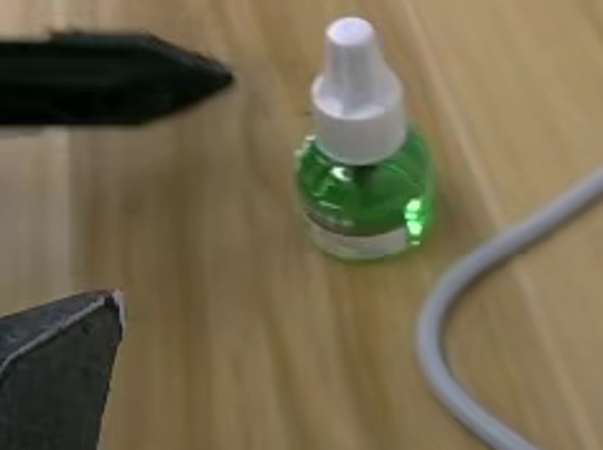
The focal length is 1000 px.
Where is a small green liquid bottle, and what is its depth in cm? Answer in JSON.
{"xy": [365, 174], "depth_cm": 29.8}
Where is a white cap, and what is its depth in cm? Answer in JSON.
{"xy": [360, 105], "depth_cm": 28.7}
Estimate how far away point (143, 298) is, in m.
0.30
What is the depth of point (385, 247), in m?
0.31
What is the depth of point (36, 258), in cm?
31.4
